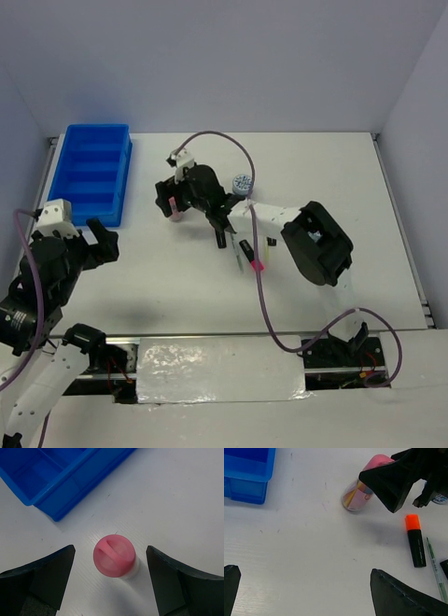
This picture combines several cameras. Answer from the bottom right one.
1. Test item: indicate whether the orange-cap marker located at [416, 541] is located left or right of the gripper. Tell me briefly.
Should be right.
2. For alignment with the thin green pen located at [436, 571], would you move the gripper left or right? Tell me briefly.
Right, as far as I can tell.
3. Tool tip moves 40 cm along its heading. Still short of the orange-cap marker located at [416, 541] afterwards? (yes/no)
No
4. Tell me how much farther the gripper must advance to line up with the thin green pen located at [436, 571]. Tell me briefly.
Estimated 17.8 cm.
